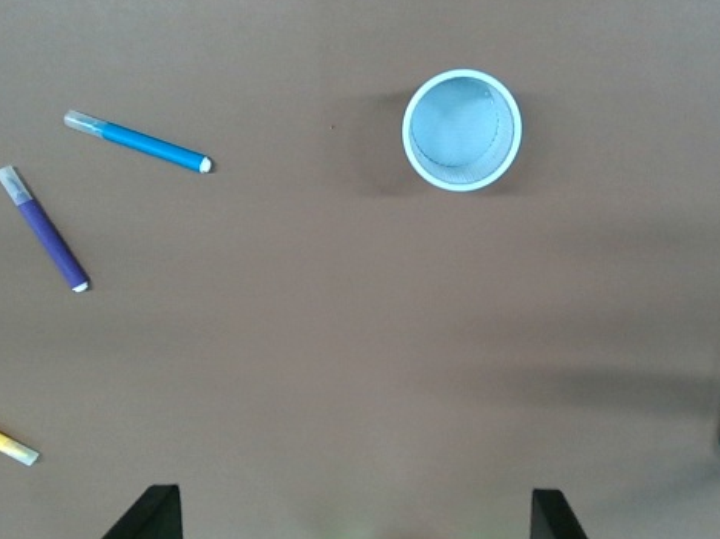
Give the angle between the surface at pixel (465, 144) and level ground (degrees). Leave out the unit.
6

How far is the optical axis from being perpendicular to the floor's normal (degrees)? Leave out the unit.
72

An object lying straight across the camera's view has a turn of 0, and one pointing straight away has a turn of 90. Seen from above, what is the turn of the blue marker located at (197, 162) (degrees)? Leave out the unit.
18

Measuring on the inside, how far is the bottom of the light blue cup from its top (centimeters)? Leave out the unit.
9

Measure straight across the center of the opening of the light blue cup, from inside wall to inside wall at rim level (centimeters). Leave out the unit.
8

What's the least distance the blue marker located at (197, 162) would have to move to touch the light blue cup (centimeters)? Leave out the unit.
19

